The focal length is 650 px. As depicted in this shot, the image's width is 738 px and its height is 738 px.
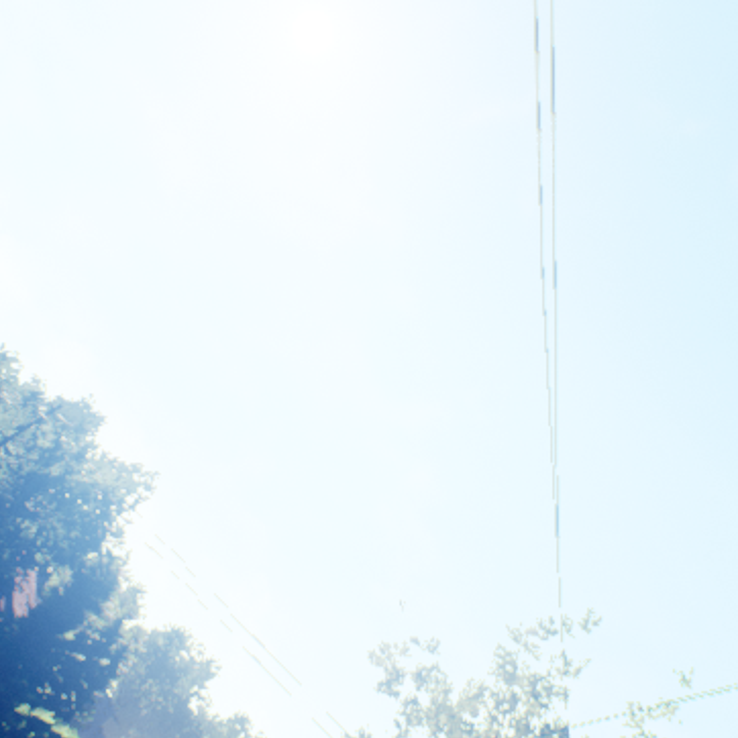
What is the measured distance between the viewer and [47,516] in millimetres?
32866

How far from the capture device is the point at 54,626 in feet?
102

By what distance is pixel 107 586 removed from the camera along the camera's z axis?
33.3 metres

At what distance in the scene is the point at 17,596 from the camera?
38.2 metres

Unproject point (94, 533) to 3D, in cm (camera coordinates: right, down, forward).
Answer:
(-1553, 935, 3561)

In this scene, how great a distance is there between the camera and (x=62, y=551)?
3596 cm

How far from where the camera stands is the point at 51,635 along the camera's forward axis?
31.1 m

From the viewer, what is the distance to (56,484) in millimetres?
32773

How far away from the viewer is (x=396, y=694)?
112 ft

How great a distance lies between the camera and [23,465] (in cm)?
3825
